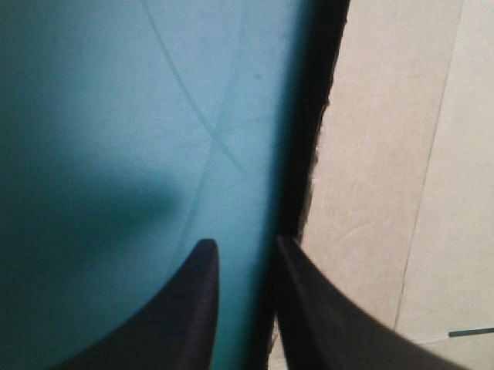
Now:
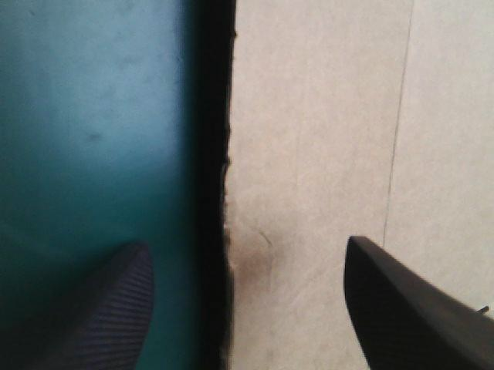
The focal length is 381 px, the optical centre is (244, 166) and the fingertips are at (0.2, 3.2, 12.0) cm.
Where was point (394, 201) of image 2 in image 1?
[427, 194]
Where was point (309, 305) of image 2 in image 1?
[356, 246]
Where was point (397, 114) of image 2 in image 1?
[435, 122]
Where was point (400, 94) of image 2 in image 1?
[439, 107]
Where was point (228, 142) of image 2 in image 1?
[330, 90]
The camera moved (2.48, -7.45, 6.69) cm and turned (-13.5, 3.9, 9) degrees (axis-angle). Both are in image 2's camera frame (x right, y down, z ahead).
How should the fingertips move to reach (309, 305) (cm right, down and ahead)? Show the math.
Same point in image 1: (356, 246)
Lens distortion: small
Without the rotation = (356, 246) rotated by (13.5, -3.9, -9) degrees = (331, 139)
Parallax in y = 139 - 305 = -166 px
Pixels from centre = 139 - 166 = -27 px
Depth = (focal length × move down - pixels from centre × move ahead) / parallax = (381 × (-7.45) - (-27) × 6.69) / (-166) = (-2838.45 - (-180.63)) / (-166) = -2657.82 / (-166) = 16.0 cm
Right of the camera = (x - centre x) × depth / focal length = (309 - 244) × 16.0 / 381 = 2.7 cm
Down from the camera = (y - centre y) × depth / focal length = (305 - 166) × 16.0 / 381 = 5.8 cm
From the fingertips = (right, down, depth) - fingertips = (2.7, 5.8, 16.0) - (0.2, 3.2, 12.0) = (2.5, 2.6, 4.0) cm
Is that point where the fingertips would close? no
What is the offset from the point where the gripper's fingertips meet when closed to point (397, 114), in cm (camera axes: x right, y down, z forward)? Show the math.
Same point in image 1: (435, 122)
Lens distortion: small
Without the rotation = (435, 122) rotated by (13.5, -3.9, -9) degrees = (398, 1)
Parallax in y = 1 - 114 = -113 px
Pixels from centre = 1 - 166 = -165 px
Depth = (focal length × move down - pixels from centre × move ahead) / parallax = (381 × (-7.45) - (-165) × 6.69) / (-113) = (-2838.45 - (-1103.85)) / (-113) = -1734.6 / (-113) = 15.4 cm
Right of the camera = (x - centre x) × depth / focal length = (397 - 244) × 15.4 / 381 = 6.2 cm
Down from the camera = (y - centre y) × depth / focal length = (114 - 166) × 15.4 / 381 = -2.1 cm
From the fingertips = (right, down, depth) - fingertips = (6.2, -2.1, 15.4) - (0.2, 3.2, 12.0) = (6.0, -5.3, 3.4) cm
Is that point where the fingertips would close? no
